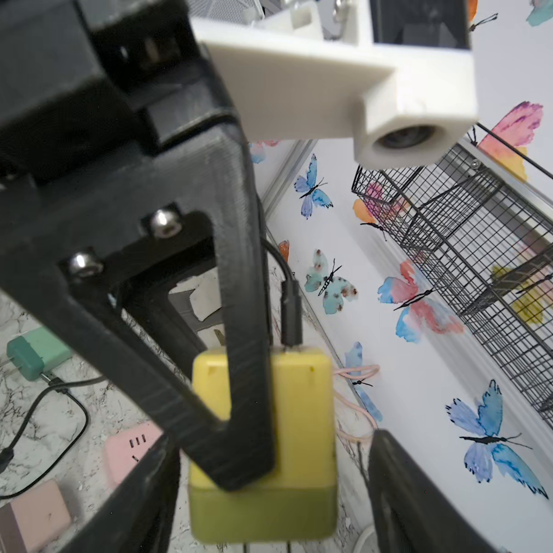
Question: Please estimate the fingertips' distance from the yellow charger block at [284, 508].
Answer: 0.019 m

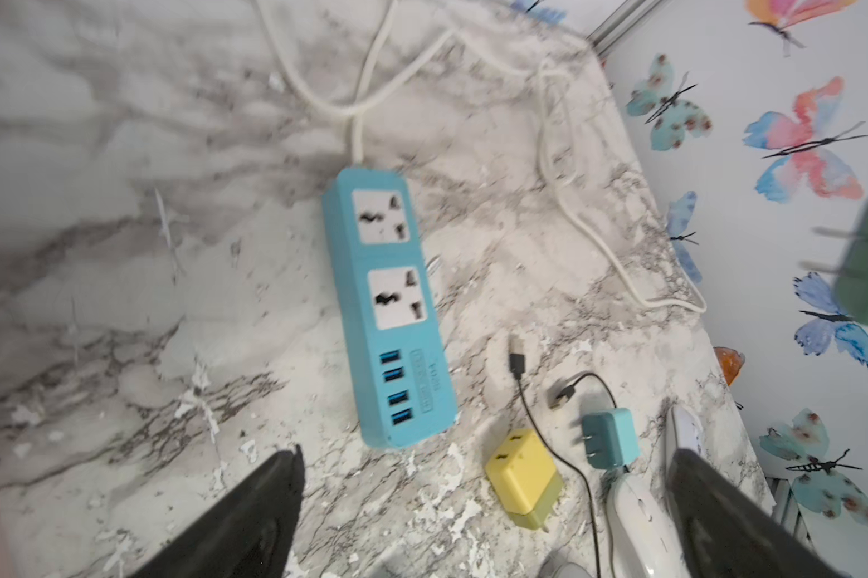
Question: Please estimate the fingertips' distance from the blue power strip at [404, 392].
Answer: 0.134 m

